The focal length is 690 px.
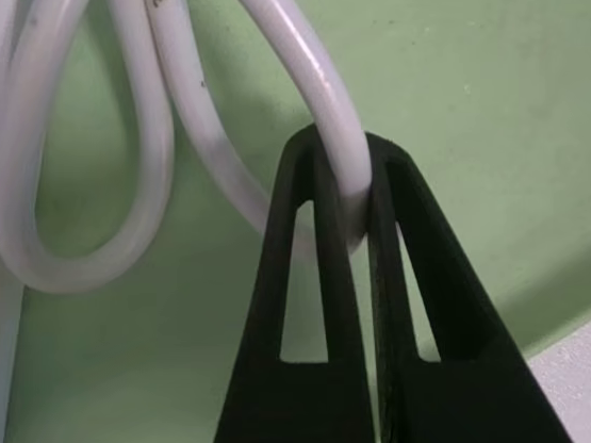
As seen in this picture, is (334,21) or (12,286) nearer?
(334,21)

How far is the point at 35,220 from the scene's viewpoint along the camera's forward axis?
134 millimetres

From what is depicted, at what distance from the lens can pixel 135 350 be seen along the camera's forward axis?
14.7 centimetres

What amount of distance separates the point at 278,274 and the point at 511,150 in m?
0.058

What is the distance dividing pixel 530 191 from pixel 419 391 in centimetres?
6.2

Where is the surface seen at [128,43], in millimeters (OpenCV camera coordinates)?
(-38, -41, 154)

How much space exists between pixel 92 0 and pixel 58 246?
4.9 cm

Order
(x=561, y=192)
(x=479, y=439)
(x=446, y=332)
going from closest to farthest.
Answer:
(x=479, y=439), (x=446, y=332), (x=561, y=192)

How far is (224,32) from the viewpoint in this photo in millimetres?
132

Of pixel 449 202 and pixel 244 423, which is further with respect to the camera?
pixel 449 202

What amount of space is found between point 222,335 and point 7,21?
0.077m

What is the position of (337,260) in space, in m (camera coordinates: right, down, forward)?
(0.008, 0.008, 0.140)

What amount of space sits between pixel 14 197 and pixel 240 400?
6.4cm

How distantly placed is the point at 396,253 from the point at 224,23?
0.056 metres

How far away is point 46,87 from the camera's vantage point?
0.129 m

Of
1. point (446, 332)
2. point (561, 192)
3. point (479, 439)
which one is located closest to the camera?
point (479, 439)

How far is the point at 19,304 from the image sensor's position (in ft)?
0.459

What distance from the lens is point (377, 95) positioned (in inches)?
5.50

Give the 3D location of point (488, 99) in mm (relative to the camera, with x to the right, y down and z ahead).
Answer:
(41, -26, 143)

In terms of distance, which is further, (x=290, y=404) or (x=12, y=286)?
(x=12, y=286)

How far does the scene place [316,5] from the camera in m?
0.133

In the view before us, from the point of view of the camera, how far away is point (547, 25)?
0.141m

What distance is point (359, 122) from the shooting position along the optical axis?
145mm
